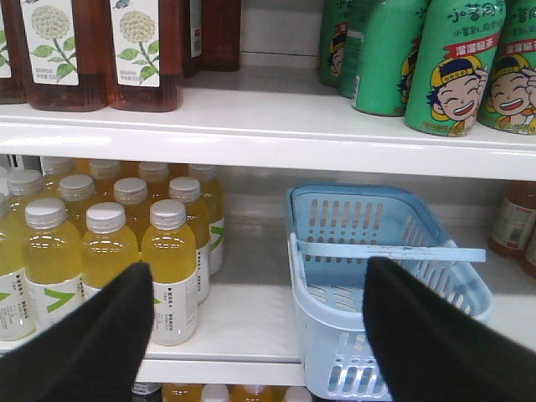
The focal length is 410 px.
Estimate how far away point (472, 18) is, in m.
0.35
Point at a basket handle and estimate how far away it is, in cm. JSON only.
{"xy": [310, 249], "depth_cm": 40.0}
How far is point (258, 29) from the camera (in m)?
0.67
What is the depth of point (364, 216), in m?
0.63
